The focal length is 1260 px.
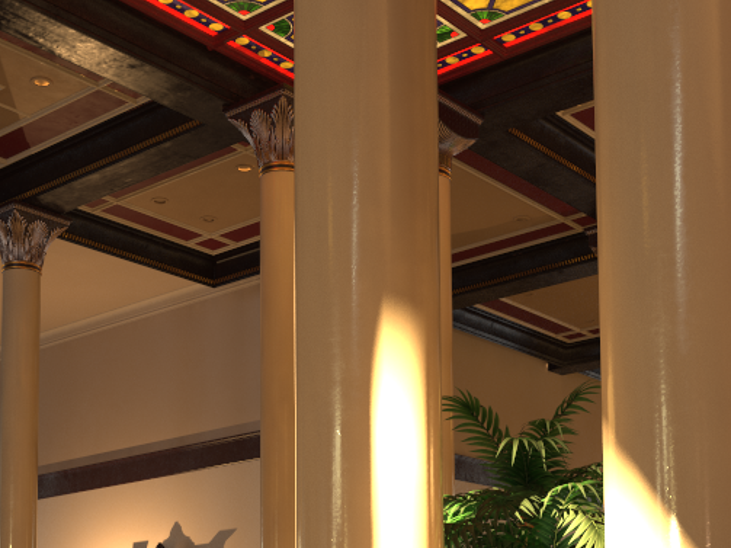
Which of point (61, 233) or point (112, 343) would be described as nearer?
point (61, 233)

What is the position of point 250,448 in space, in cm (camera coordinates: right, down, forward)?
(-135, 202, 1488)

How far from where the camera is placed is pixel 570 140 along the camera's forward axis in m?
11.9

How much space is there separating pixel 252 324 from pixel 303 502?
1254 cm

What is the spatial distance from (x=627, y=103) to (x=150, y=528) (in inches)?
549

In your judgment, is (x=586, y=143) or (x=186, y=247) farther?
(x=186, y=247)

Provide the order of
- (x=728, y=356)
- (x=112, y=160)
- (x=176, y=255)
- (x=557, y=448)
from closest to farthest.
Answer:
1. (x=728, y=356)
2. (x=557, y=448)
3. (x=112, y=160)
4. (x=176, y=255)

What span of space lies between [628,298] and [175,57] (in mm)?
8072

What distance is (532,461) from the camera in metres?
3.37

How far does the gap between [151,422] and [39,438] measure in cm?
233

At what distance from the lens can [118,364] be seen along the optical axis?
16.8 metres

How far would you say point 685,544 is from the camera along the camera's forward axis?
225cm

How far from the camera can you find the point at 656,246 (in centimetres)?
245

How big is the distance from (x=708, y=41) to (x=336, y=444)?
3.65 ft

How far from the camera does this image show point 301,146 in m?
3.16

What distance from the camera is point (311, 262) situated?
9.95 ft

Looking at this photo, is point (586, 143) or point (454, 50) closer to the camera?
point (454, 50)

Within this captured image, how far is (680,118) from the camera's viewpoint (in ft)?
8.23

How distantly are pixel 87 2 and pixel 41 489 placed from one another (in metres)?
9.42

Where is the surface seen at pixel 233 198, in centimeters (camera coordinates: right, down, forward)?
(-134, -72, 1320)

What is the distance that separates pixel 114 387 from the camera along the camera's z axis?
16.8m

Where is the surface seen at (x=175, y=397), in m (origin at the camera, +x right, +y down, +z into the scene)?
(-2.38, 1.53, 15.95)

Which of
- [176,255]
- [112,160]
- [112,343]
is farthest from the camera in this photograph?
[112,343]
